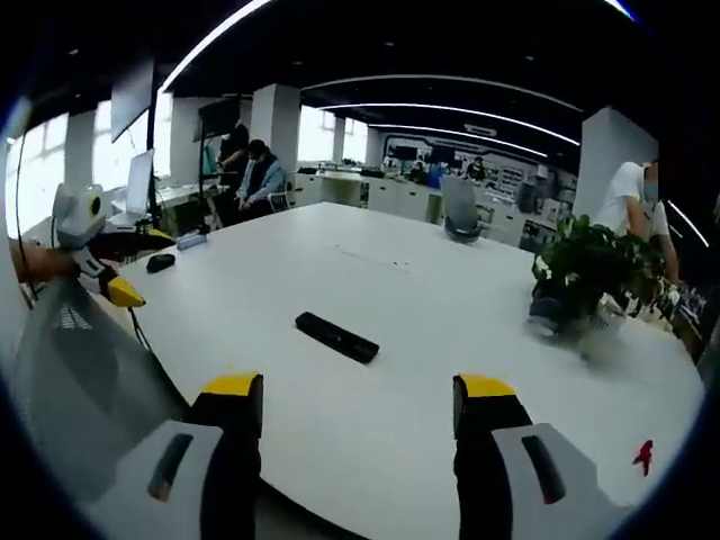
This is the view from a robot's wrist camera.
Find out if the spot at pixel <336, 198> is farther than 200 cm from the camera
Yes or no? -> yes
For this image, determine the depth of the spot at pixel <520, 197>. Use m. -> 2.471 m
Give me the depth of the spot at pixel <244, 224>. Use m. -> 0.924 m
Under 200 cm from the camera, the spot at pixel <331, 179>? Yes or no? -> no
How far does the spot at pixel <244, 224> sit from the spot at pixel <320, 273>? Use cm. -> 55.9 cm
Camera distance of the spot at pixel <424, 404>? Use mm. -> 274 mm
